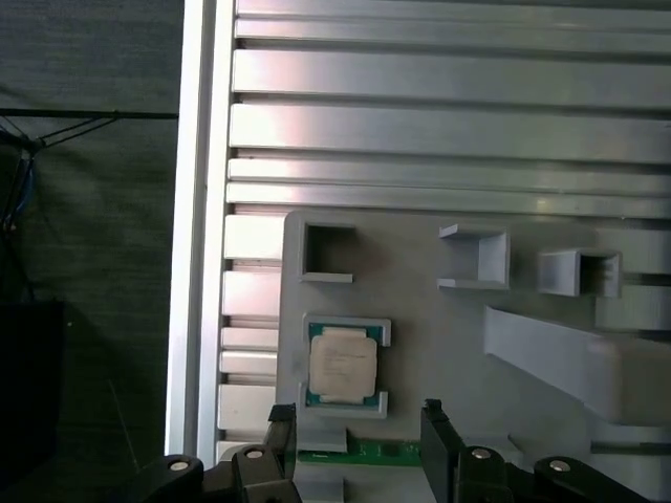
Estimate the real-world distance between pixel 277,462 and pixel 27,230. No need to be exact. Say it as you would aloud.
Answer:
one hundred thirty-five centimetres
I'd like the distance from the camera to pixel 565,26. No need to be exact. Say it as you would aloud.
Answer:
thirty centimetres
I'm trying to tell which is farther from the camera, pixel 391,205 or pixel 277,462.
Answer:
pixel 391,205
